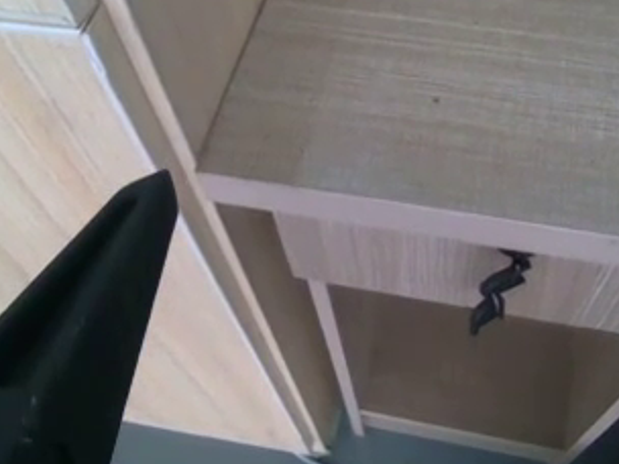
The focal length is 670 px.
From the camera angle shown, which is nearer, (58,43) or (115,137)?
(58,43)

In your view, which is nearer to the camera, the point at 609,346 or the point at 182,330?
the point at 182,330

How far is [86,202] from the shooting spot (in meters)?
0.365

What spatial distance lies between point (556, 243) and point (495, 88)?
8.9 centimetres

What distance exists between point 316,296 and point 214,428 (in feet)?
1.179

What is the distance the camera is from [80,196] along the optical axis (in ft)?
1.186

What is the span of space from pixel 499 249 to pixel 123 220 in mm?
274

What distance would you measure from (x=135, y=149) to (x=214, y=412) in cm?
48.7

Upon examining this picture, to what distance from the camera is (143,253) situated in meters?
0.115

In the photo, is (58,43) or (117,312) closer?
(117,312)

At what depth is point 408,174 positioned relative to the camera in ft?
1.063

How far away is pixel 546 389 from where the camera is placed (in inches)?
31.51

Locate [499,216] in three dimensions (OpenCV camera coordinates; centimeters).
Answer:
(8.9, -0.7, 30.8)

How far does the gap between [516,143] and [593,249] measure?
6.4 centimetres

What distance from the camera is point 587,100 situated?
1.095 ft

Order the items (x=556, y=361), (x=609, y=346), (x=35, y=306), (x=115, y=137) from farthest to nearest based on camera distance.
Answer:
(x=556, y=361)
(x=609, y=346)
(x=115, y=137)
(x=35, y=306)

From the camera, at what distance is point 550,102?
0.336 meters

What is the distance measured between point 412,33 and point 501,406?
565 mm

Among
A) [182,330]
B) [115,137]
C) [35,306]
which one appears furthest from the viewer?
[182,330]

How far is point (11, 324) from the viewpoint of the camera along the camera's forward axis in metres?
0.092

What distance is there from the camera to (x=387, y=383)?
828 mm

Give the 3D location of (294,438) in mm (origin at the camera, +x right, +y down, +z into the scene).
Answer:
(-16, 237, 777)

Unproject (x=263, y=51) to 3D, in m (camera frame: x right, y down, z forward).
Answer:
(-0.025, -0.099, 0.372)
